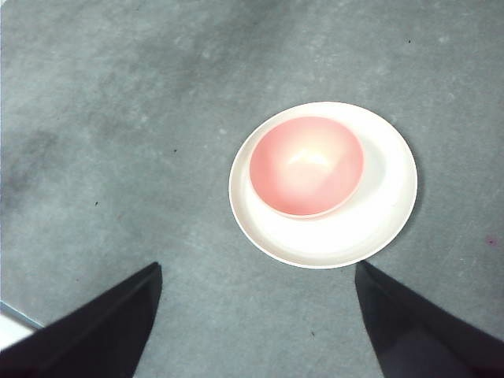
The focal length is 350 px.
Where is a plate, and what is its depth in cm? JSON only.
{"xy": [370, 227], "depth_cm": 37.3}
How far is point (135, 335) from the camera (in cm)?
10.2
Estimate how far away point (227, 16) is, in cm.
57.4
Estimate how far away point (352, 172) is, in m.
0.380
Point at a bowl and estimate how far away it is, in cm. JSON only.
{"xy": [307, 166], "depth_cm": 42.7}
